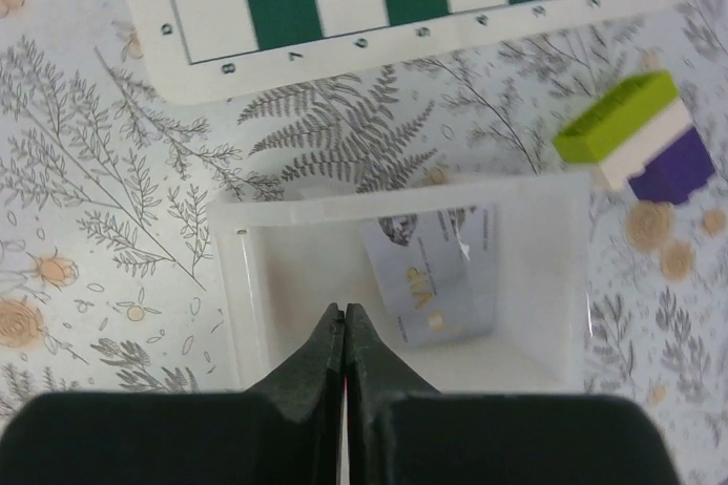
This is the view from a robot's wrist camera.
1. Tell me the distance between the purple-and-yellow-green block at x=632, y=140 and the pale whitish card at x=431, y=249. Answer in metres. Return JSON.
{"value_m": 0.133}
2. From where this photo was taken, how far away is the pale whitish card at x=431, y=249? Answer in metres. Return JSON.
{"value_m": 0.276}
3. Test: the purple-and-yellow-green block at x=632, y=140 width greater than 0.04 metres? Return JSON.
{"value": true}
